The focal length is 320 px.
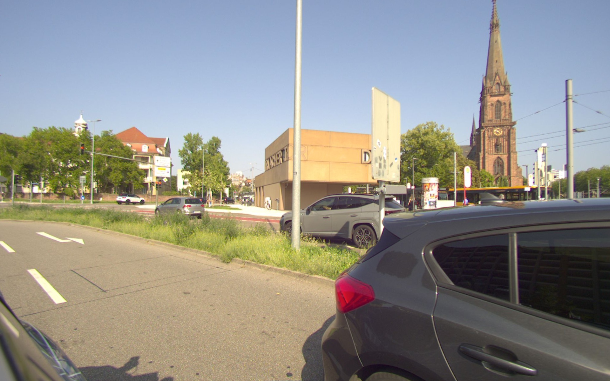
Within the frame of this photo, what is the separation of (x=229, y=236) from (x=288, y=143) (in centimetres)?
2185

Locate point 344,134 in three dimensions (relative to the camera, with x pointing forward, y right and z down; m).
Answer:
(30.55, 4.26, -5.18)

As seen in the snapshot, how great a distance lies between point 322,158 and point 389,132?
23.9 m

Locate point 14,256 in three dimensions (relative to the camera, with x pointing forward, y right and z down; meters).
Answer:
(7.94, -7.16, 1.63)

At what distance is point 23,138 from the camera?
78.6 meters

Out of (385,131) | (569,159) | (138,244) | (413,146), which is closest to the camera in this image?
(385,131)

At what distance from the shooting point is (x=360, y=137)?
102 ft

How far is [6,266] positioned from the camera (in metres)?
6.79

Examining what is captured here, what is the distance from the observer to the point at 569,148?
15252 mm

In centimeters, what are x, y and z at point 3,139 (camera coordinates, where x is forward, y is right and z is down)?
(7798, -7301, -1188)

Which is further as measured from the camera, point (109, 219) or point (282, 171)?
point (282, 171)

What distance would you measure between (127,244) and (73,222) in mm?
8068

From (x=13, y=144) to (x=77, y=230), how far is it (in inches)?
3574

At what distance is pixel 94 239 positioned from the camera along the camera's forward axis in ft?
35.4

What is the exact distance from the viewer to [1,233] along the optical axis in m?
12.8

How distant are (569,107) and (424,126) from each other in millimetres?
66837

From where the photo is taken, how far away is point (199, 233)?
8722mm

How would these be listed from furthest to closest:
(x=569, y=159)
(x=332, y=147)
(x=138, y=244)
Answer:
(x=332, y=147)
(x=569, y=159)
(x=138, y=244)

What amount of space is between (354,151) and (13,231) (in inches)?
990

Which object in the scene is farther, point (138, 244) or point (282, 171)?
point (282, 171)

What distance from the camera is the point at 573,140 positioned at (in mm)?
15190

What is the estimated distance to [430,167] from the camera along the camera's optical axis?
3058 inches

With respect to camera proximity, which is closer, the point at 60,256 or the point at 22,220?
the point at 60,256
